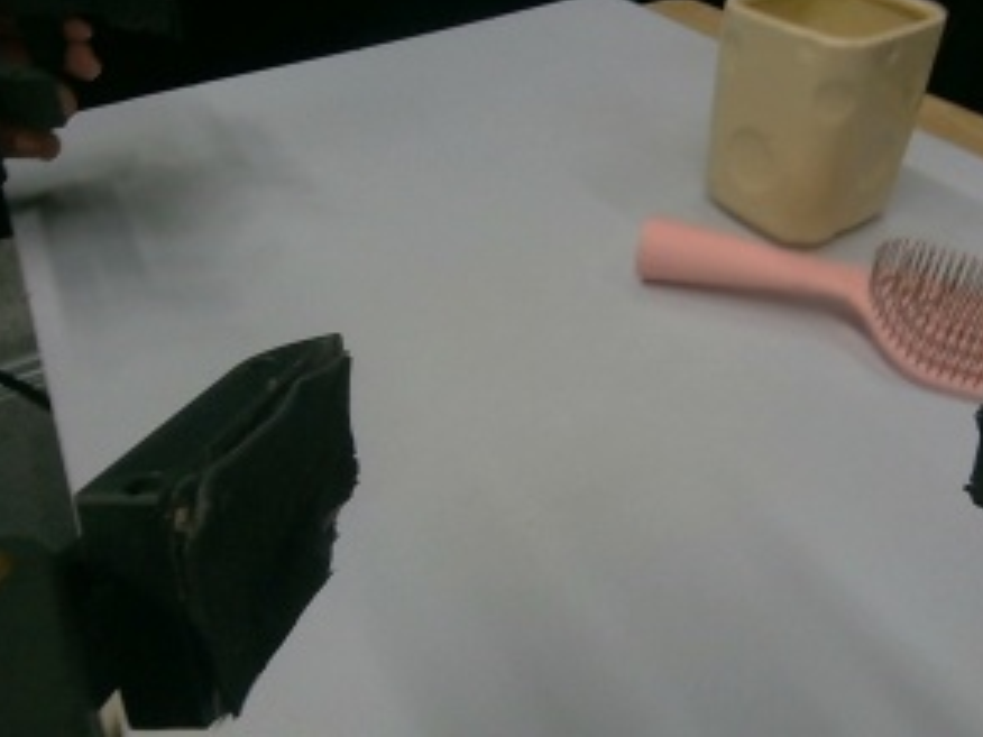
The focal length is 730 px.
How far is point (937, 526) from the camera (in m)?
0.255
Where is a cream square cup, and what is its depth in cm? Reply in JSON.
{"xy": [819, 102], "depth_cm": 31.9}
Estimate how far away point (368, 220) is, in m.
0.399
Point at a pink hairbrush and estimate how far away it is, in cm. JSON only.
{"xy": [917, 287], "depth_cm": 31.3}
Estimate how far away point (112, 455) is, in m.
0.280
